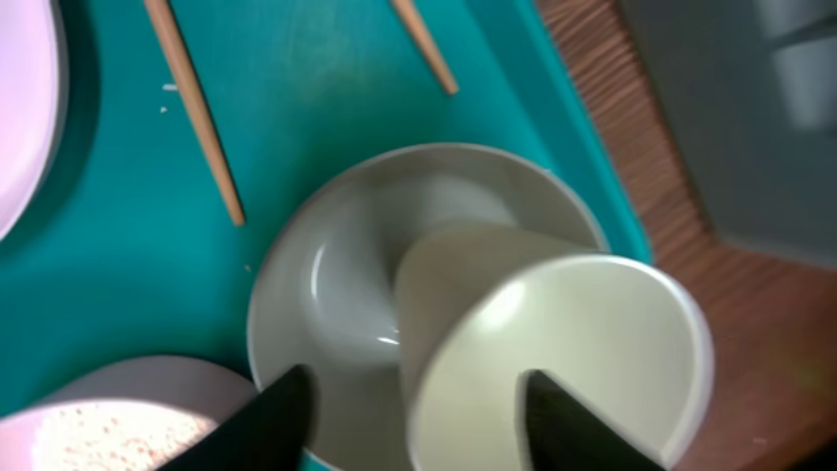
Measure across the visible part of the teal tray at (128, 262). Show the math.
Actual size ≈ 20.5 cm
Edges: (29, 208), (584, 113)
Size in pixels = sqrt((584 - 29)^2 + (208 - 113)^2) = 563 px
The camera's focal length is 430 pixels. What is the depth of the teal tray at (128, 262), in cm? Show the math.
Distance = focal length * actual size / size in pixels = 430 * 20.5 / 563 = 15.7 cm
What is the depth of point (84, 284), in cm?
15.9
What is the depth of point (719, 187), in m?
0.18
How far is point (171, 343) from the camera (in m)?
0.17
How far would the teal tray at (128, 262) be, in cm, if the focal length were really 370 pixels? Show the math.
Distance = focal length * actual size / size in pixels = 370 * 20.5 / 563 = 13.5 cm
